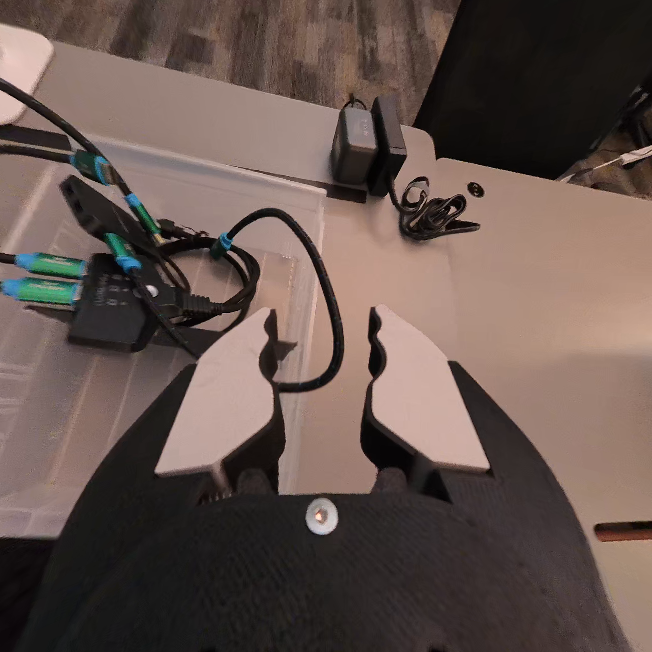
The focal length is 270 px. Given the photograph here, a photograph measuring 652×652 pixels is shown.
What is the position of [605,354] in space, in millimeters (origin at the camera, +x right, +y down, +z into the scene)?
(439, 44, 429)

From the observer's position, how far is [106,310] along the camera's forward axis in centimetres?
18.0

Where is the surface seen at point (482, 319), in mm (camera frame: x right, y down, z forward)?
(226, -10, 396)

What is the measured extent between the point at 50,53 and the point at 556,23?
77.1 centimetres

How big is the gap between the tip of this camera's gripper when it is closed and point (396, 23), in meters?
2.72

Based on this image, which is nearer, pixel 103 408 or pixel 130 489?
pixel 130 489

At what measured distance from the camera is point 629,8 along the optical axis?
461 mm

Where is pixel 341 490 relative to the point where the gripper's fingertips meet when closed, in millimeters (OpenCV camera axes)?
(16, 171, 127)

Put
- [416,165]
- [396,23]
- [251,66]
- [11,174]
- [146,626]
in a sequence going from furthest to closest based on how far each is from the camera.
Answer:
[396,23], [251,66], [416,165], [11,174], [146,626]

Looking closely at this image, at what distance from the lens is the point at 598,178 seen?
1.76 meters

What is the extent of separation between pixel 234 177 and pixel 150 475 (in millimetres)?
251

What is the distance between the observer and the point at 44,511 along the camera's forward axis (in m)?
0.20

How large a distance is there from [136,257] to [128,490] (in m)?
0.21

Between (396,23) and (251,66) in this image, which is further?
(396,23)

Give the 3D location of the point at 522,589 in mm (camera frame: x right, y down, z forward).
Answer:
(30, 40, 42)

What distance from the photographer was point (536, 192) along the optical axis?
1.699 feet

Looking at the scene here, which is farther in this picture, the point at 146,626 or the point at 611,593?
the point at 611,593

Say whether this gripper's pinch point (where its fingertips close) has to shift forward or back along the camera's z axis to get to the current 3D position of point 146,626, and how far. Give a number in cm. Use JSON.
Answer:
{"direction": "back", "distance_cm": 10.6}

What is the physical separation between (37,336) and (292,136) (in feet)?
1.27

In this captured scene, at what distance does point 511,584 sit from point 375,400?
4.3 cm

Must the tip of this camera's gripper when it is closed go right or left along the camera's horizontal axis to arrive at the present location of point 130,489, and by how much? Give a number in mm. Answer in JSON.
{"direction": "left", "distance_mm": 40}

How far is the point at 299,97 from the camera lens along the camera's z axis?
4.782 feet

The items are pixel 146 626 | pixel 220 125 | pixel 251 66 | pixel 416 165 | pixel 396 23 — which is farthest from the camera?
pixel 396 23

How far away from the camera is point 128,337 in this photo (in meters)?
0.17

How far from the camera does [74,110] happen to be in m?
0.34

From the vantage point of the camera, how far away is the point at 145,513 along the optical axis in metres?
0.05

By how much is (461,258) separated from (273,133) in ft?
1.11
